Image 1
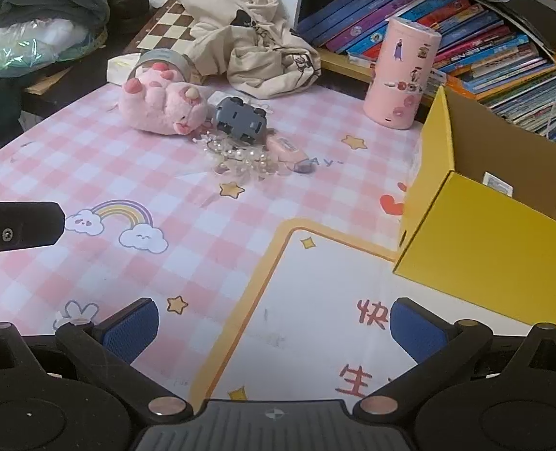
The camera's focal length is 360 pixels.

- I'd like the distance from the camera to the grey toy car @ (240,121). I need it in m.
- approximately 0.386 m
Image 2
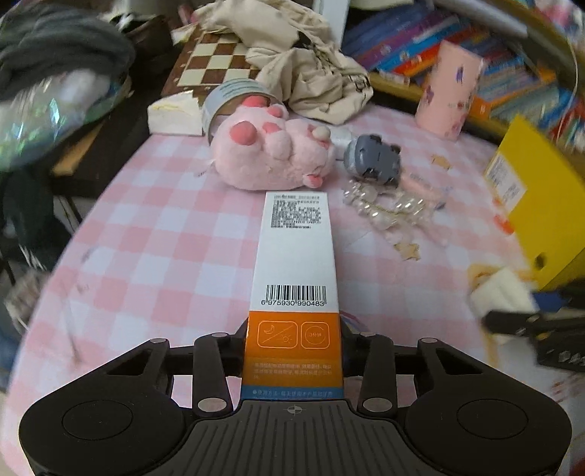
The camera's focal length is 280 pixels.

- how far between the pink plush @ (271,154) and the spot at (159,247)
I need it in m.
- approximately 0.114 m
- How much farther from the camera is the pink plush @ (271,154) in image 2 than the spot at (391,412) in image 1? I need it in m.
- 0.159 m
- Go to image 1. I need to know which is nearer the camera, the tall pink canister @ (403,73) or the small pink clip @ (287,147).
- the small pink clip
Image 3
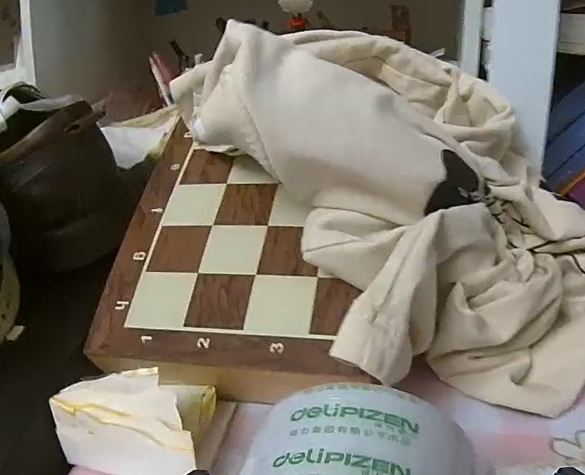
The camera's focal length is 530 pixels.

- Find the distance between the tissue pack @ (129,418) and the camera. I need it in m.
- approximately 0.210 m
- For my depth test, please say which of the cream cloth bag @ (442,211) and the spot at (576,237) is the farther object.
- the spot at (576,237)
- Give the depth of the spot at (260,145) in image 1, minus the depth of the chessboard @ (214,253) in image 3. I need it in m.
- 0.130 m
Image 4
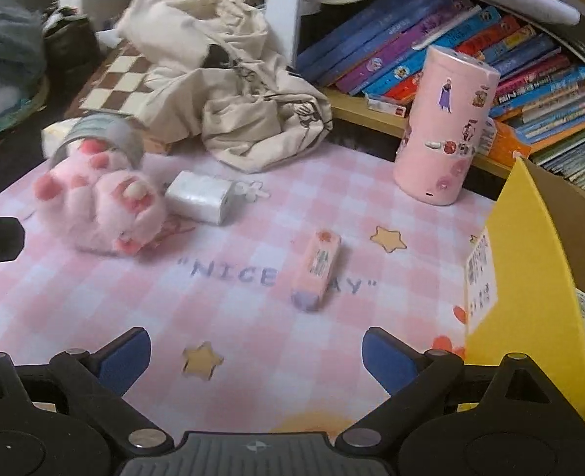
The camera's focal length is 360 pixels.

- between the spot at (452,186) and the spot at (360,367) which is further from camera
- the spot at (452,186)
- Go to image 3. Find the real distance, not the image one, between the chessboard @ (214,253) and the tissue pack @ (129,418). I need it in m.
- approximately 0.096 m
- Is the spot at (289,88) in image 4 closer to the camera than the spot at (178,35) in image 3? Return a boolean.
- true
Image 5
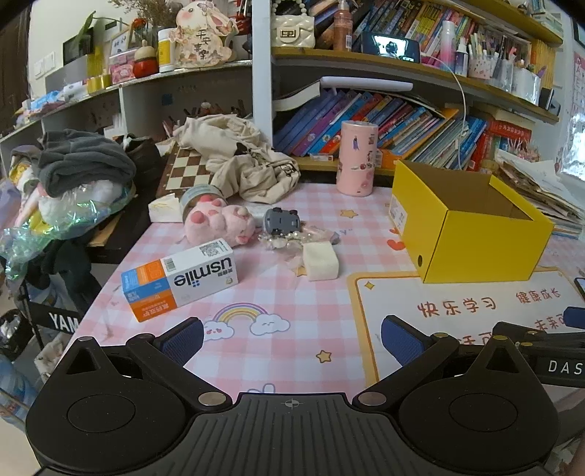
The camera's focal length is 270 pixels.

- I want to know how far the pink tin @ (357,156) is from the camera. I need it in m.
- approximately 0.543 m
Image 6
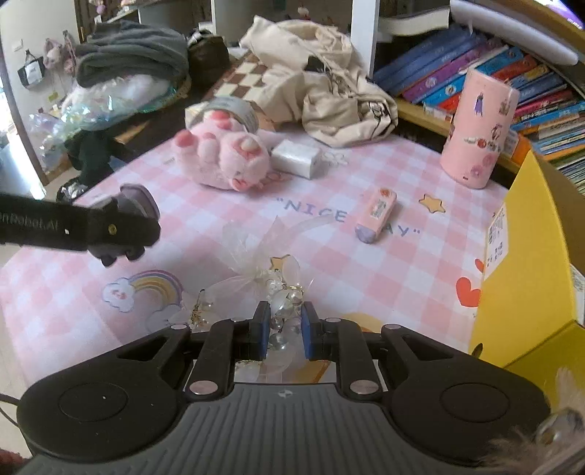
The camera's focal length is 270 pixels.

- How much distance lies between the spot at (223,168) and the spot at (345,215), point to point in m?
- approximately 0.134 m
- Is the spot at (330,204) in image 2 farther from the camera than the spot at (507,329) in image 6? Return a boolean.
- true
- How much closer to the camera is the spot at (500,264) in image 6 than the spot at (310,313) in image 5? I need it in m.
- 0.133 m
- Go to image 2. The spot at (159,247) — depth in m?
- approximately 0.206 m
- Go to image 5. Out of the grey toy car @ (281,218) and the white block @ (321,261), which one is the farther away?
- the grey toy car
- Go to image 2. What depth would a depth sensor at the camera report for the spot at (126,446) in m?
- approximately 0.038 m
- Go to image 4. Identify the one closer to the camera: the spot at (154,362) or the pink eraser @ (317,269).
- the spot at (154,362)
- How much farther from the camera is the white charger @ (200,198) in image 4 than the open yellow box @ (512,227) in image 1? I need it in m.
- 0.059 m
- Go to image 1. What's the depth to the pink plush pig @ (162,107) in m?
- approximately 0.377 m
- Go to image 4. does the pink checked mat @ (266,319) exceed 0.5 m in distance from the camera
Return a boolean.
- false
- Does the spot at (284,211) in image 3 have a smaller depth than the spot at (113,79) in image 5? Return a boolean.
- true
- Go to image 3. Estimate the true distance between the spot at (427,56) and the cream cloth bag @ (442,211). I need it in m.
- approximately 0.138 m
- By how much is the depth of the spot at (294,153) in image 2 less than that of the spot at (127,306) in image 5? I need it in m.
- 0.089 m
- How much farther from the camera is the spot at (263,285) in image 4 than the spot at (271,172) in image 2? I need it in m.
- 0.044 m
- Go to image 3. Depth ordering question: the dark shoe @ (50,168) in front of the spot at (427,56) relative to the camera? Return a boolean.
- true
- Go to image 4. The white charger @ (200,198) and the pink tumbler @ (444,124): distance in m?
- approximately 0.245 m
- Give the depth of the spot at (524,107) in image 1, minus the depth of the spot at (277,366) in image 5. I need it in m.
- 0.282 m
